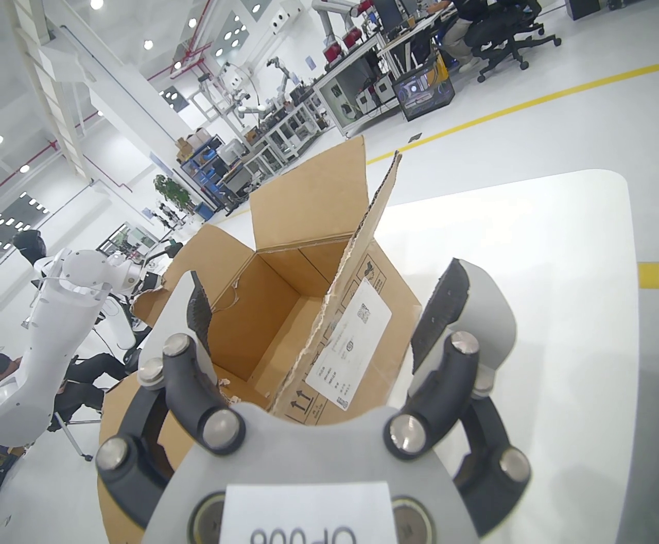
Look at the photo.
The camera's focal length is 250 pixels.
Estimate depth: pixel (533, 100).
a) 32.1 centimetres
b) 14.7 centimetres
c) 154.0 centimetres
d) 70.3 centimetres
c
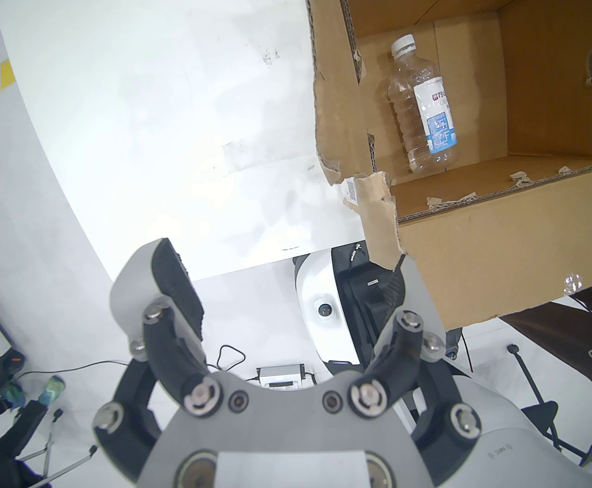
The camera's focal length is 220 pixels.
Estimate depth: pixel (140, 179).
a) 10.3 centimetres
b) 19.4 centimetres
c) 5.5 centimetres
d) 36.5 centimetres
d
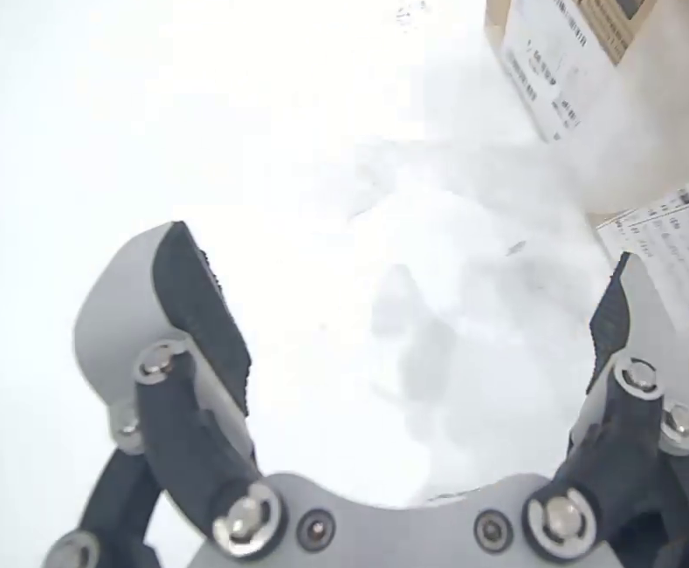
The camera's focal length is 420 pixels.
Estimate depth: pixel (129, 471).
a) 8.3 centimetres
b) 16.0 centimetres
a
